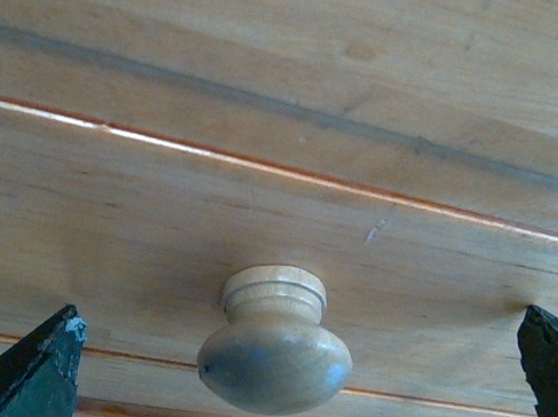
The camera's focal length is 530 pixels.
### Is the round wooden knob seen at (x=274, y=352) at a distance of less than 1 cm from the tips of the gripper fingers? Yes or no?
no

